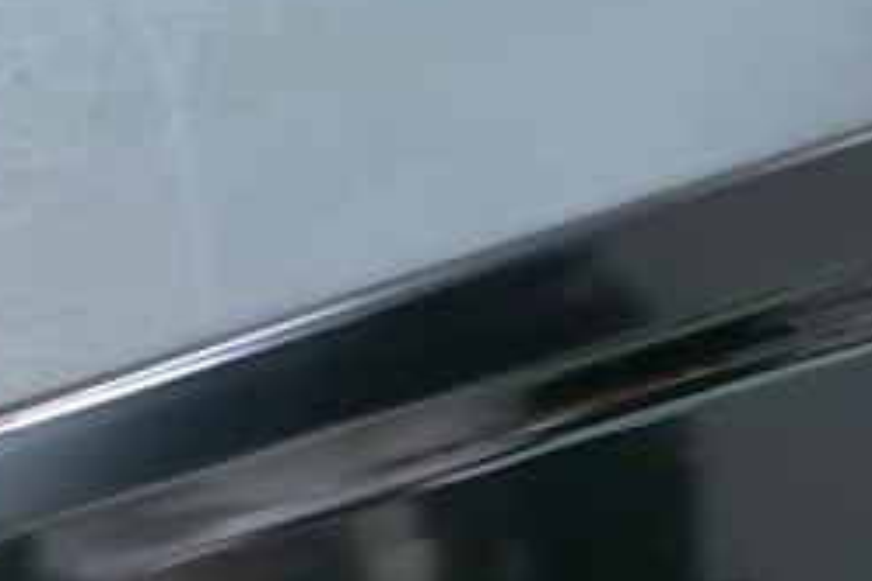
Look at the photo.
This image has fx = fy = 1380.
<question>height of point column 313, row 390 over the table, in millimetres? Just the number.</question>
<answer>31</answer>
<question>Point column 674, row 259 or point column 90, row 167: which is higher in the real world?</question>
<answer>point column 674, row 259</answer>
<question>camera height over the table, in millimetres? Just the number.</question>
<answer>156</answer>
